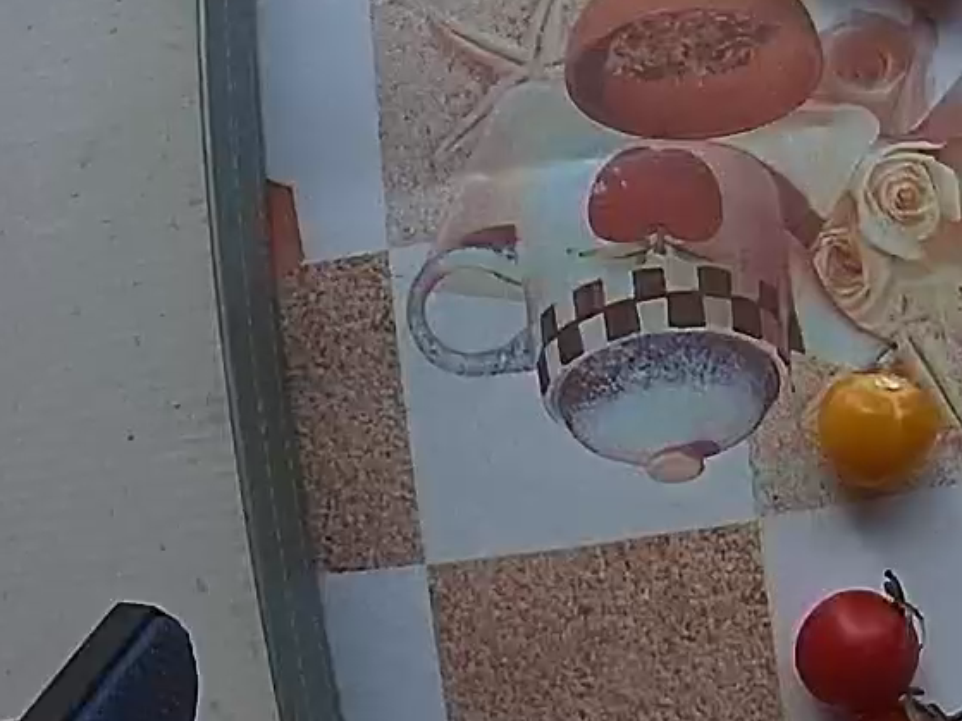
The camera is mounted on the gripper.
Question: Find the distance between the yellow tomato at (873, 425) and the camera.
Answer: 18.5 cm

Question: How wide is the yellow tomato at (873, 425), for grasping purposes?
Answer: 2.2 cm

